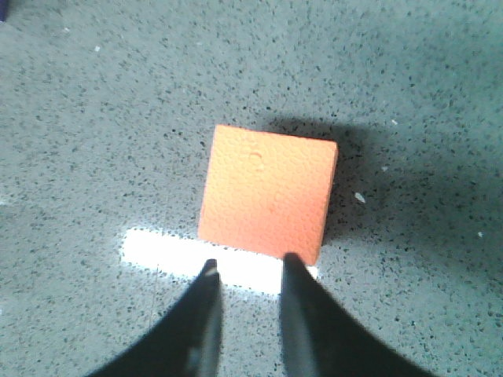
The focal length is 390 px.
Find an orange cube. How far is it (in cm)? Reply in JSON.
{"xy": [269, 180], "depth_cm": 18.5}
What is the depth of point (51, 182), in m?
0.281
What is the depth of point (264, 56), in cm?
24.9
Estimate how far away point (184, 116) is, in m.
0.261
